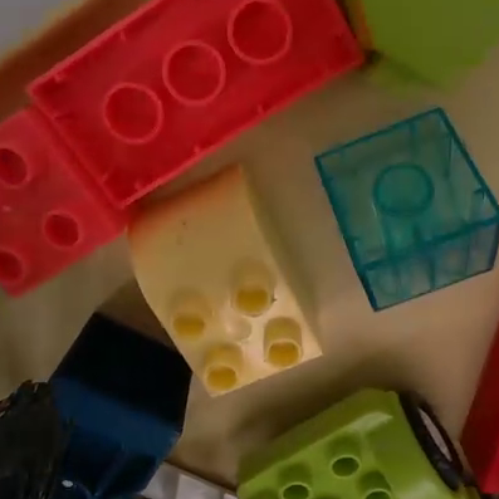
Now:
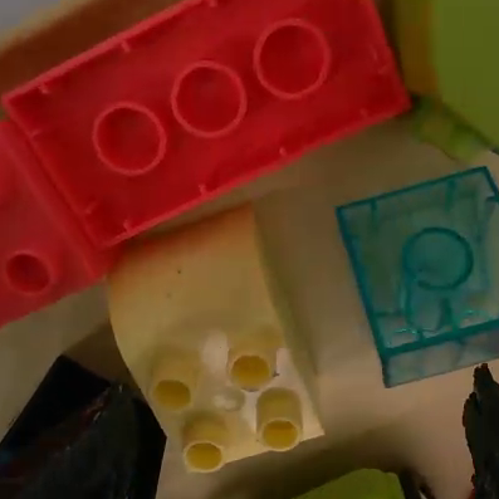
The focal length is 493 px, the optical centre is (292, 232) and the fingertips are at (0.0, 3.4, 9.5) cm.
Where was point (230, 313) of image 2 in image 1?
[231, 254]
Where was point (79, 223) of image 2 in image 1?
[99, 187]
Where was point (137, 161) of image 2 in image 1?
[141, 131]
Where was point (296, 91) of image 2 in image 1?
[266, 57]
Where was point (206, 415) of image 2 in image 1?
[221, 344]
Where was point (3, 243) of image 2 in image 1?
[40, 207]
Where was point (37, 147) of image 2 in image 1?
[58, 126]
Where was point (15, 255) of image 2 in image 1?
[51, 217]
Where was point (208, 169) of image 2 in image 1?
[199, 131]
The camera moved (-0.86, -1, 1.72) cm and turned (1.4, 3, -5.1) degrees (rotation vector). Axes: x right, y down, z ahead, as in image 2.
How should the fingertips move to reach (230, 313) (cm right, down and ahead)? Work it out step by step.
Match in image 1: (231, 254)
Lens distortion: small
Corrected for the turn = (231, 254) rotated by (-1.4, -3, 5.1) degrees = (202, 260)
Disparity in y = 260 − 313 = -53 px
Pixels from centre = 260 − 232 = 28 px
Depth = (focal length × move down − pixels from centre × move ahead) ÷ disparity = (493 × (-1) − 28 × 1.72) ÷ (-53) = (-493 − 48.16) ÷ (-53) = -541.16 ÷ (-53) = 10.2 cm
Right of the camera = (x − centre x) × depth ÷ focal length = (230 − 292) × 10.2 ÷ 493 = -1.3 cm
Down from the camera = (y − centre y) × depth ÷ focal length = (313 − 232) × 10.2 ÷ 493 = 1.7 cm
Offset = (right, down, depth) − fingertips = (-1.3, 1.7, 10.2) − (0.0, 3.4, 9.5) = (-1.3, -1.7, 0.7) cm
Is that point where the fingertips would close? maybe
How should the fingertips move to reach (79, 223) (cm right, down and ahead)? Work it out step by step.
Match in image 1: (99, 187)
Lens distortion: small
Corrected for the turn = (99, 187) rotated by (-1.4, -3, 5.1) degrees = (73, 180)
Disparity in y = 180 − 223 = -43 px
Pixels from centre = 180 − 232 = -52 px
Depth = (focal length × move down − pixels from centre × move ahead) ÷ disparity = (493 × (-1) − (-52) × 1.72) ÷ (-43) = (-493 − (-89.44)) ÷ (-43) = -403.56 ÷ (-43) = 9.4 cm
Right of the camera = (x − centre x) × depth ÷ focal length = (79 − 292) × 9.4 ÷ 493 = -4.1 cm
Down from the camera = (y − centre y) × depth ÷ focal length = (223 − 232) × 9.4 ÷ 493 = -0.2 cm
Offset = (right, down, depth) − fingertips = (-4.1, -0.2, 9.4) − (0.0, 3.4, 9.5) = (-4.1, -3.6, -0.1) cm
Is that point where the fingertips would close? no
